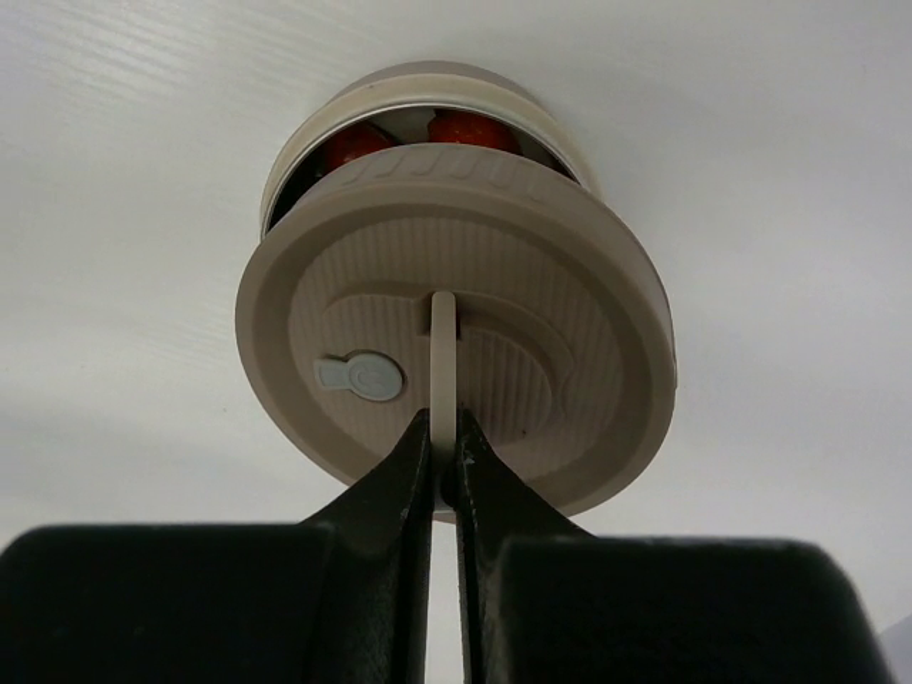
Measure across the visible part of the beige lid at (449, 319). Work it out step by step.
True size ~ 10.8 cm
Endpoints: (240, 290), (672, 351)
Apparent size = sqrt((672 - 240)**2 + (351 - 290)**2) = 436 px
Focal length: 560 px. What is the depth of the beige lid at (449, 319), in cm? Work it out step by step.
Depth = focal length * true size / apparent size = 560 * 10.8 / 436 = 13.9 cm
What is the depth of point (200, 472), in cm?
30.9
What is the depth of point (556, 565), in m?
0.033
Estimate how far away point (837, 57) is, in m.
0.189
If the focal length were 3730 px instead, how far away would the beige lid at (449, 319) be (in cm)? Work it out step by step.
Depth = focal length * true size / apparent size = 3730 * 10.8 / 436 = 92.4 cm
